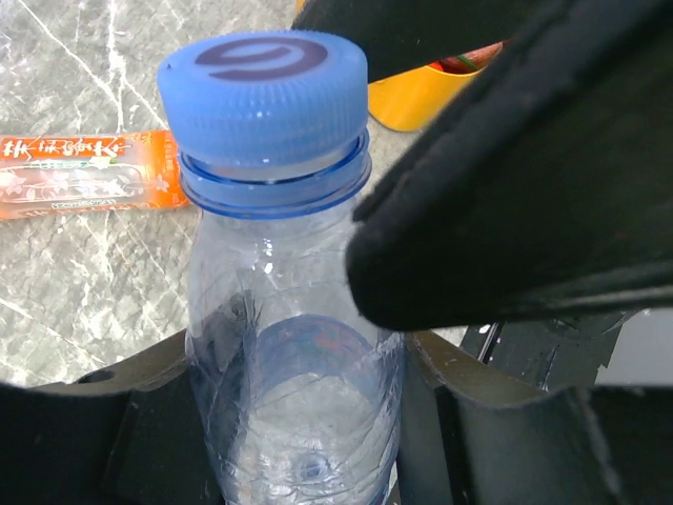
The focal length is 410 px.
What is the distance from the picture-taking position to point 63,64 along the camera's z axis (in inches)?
15.04

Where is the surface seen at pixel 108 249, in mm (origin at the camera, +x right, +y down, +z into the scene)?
(-195, -5, 352)

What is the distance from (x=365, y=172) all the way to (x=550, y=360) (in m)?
0.426

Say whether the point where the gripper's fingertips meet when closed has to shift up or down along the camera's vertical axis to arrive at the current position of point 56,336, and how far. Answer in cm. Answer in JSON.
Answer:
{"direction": "down", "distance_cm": 4.7}

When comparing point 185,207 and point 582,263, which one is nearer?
point 582,263

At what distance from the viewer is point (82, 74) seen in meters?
0.384

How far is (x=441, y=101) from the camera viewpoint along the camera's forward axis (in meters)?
0.383

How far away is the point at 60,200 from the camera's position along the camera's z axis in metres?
0.310

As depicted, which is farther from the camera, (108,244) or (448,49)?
(108,244)

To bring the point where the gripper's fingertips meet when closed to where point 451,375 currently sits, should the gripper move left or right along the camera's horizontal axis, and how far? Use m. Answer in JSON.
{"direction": "right", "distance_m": 0.028}

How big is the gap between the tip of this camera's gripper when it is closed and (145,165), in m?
0.234

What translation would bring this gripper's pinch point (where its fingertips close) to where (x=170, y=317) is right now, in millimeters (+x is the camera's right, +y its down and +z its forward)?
(-134, 35, 201)

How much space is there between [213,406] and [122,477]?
2.3 cm

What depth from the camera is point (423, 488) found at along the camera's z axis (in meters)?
0.078

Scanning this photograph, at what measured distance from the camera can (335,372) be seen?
0.081 m

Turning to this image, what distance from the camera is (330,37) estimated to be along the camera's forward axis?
0.066 metres

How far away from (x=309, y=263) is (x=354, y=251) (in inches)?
1.41

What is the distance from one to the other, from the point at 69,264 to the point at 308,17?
35.2 centimetres

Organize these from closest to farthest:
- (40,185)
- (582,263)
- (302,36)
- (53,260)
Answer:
(582,263), (302,36), (40,185), (53,260)

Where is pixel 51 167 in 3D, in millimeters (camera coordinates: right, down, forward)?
(-209, -64, 300)

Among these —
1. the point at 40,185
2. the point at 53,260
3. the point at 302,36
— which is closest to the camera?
the point at 302,36

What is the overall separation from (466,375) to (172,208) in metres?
0.347

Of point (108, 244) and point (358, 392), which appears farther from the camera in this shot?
point (108, 244)

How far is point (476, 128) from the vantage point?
0.100 feet

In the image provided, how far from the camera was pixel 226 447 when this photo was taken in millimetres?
83

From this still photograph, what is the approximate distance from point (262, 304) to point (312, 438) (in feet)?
0.094

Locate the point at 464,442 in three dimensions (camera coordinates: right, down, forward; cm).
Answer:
(1.7, 2.4, 5.3)
